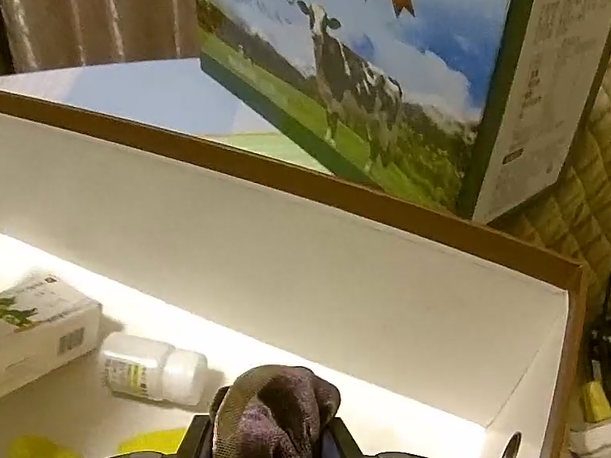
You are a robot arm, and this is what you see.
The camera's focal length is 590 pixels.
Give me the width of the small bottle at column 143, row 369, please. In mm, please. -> around 28 mm
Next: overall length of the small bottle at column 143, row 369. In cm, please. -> around 5 cm
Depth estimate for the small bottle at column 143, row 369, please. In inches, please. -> around 11 in
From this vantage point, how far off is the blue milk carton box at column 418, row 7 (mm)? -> around 252 mm
